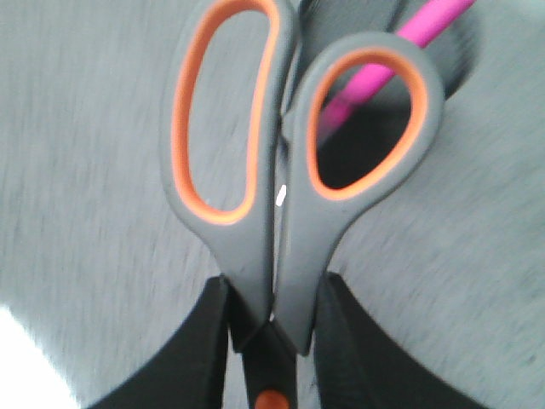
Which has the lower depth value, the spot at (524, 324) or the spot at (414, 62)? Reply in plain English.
That would be the spot at (414, 62).

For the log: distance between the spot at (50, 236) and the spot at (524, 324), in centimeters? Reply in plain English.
Roughly 29.3 cm.

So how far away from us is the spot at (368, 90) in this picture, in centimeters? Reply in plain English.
It's roughly 22.0 cm from the lens.

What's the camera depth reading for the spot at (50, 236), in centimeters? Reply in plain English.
Looks like 25.6 cm.

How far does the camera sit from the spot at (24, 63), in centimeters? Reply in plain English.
Around 31.4 cm.

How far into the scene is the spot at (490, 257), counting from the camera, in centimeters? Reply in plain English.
It's about 27.6 cm away.

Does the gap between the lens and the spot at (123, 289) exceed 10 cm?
yes

